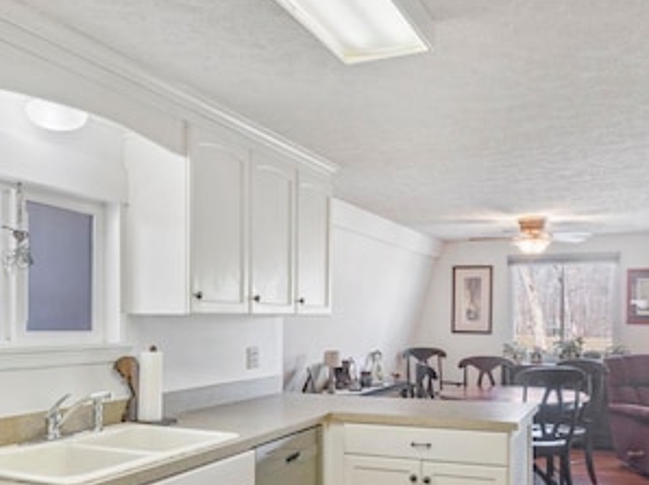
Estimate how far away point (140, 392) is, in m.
2.701
